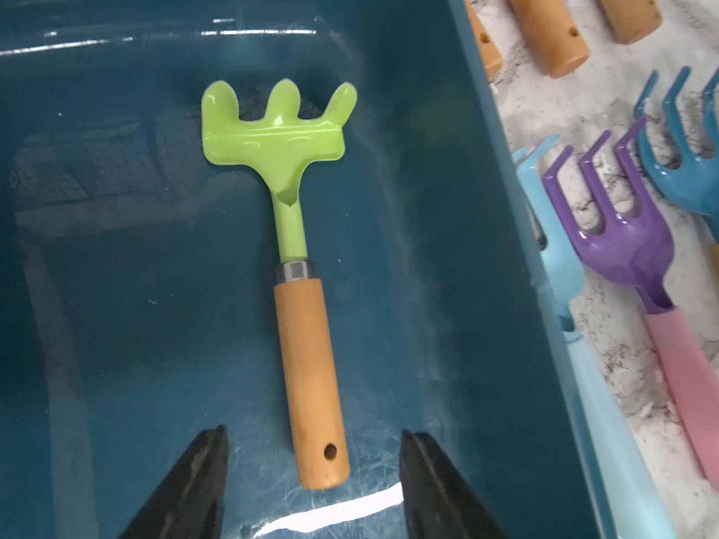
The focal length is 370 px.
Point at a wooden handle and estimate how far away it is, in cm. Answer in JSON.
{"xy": [318, 435], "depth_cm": 15.6}
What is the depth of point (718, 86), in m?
0.284
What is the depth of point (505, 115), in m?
0.239
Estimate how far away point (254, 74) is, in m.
0.196
